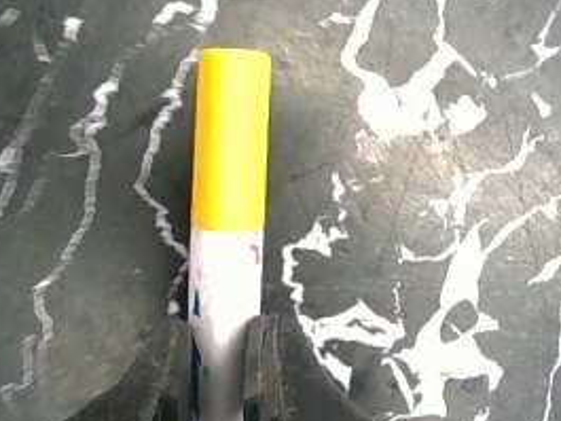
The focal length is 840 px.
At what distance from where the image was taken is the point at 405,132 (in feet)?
0.545

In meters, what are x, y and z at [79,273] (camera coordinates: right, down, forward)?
(-0.041, 0.013, 0.167)

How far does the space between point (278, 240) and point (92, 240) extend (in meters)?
0.037

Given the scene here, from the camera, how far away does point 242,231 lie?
0.138 m

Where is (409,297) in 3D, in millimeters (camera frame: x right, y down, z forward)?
(26, 18, 169)

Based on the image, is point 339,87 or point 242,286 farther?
point 339,87

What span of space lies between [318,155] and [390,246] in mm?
23

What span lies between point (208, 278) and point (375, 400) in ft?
0.173

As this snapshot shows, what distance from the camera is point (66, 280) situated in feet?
0.550

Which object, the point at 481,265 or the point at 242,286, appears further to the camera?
the point at 481,265

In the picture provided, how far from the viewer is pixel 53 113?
6.48 inches

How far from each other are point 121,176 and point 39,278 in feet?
0.088

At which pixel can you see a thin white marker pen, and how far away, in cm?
[223, 278], 13.8 cm

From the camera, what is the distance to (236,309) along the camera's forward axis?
13.9 cm

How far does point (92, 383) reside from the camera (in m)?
0.170

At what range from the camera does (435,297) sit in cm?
16.9

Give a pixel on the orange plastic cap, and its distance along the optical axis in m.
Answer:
[231,163], 0.136 m

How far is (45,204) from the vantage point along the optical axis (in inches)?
6.54
